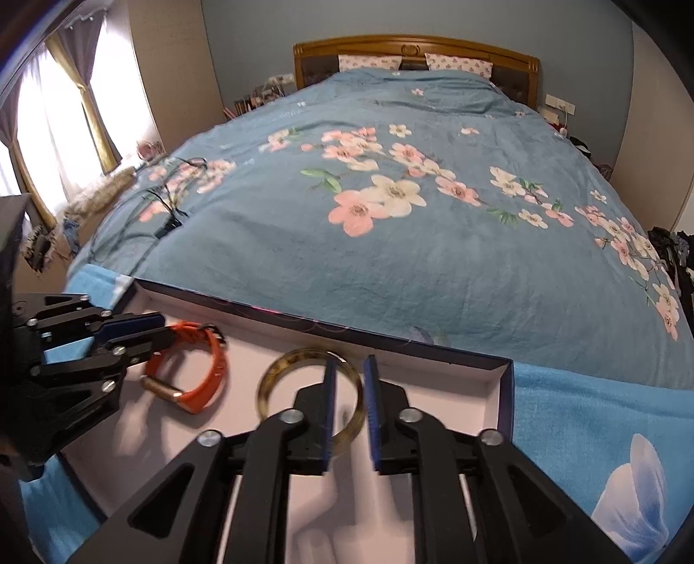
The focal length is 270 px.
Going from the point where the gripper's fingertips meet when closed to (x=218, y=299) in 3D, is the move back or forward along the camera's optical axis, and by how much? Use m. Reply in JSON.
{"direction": "forward", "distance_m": 0.032}

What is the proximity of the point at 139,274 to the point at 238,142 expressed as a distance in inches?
24.97

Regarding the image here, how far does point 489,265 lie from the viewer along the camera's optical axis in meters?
0.283

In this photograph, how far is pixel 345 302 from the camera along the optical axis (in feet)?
0.966

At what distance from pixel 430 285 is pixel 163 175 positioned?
36.95 inches

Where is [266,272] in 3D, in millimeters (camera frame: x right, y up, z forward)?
(-103, 35, 323)

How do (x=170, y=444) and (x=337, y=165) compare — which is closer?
(x=170, y=444)

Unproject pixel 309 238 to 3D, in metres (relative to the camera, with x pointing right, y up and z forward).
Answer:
(-0.049, 0.078, 0.329)

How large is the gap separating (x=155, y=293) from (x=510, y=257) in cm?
39.3

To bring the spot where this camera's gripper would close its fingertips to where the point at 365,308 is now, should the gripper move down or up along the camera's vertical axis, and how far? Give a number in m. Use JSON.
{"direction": "up", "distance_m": 0.028}

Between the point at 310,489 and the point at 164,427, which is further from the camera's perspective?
the point at 164,427

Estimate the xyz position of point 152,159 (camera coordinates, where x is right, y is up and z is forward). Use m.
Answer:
(-1.673, 1.203, 1.581)

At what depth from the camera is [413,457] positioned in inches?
2.44

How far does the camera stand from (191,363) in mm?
163

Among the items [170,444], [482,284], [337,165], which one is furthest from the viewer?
[337,165]

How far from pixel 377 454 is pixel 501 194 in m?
0.533

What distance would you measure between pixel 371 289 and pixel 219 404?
0.198 metres

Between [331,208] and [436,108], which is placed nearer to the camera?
[331,208]

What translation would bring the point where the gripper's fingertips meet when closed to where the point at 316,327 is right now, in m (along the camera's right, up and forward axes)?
(-0.019, 0.022, 0.018)

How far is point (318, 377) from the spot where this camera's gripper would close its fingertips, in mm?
32

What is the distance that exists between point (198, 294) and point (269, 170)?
33.8cm

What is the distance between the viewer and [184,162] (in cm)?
73.6

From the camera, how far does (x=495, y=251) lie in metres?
0.297

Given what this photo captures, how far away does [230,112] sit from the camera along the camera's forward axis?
1.972 metres

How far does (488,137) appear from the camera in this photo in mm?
647

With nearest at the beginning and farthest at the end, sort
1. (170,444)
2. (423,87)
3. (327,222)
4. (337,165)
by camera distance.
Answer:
(170,444)
(327,222)
(337,165)
(423,87)

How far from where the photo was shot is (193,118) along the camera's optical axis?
1698 mm
